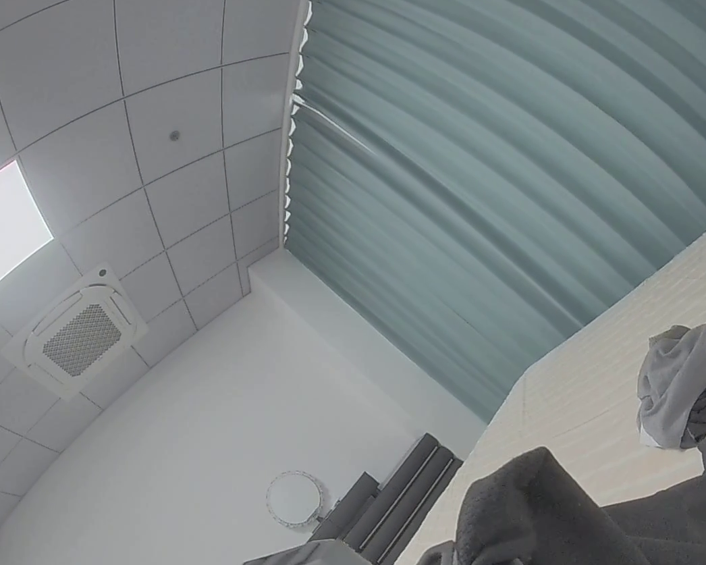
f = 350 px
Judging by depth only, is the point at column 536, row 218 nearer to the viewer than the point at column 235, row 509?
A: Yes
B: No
A
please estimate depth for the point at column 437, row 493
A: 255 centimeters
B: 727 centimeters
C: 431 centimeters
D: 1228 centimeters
A
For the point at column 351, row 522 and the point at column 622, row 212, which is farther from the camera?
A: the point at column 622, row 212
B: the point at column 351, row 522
B
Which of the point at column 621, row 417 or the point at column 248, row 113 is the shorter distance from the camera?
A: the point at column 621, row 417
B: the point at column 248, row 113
A
